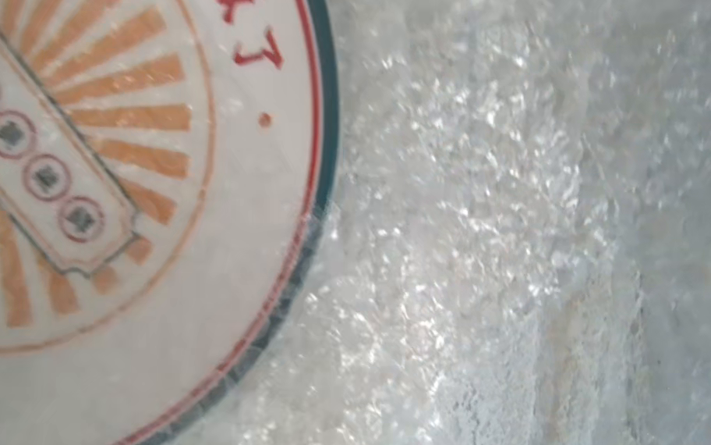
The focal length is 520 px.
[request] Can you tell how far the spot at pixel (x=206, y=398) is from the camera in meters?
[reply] Around 0.143 meters.
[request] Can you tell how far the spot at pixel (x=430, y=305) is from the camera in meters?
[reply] Around 0.160 meters.
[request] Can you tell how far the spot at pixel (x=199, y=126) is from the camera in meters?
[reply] Around 0.135 meters.
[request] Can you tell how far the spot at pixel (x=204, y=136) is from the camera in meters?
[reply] Around 0.136 meters.
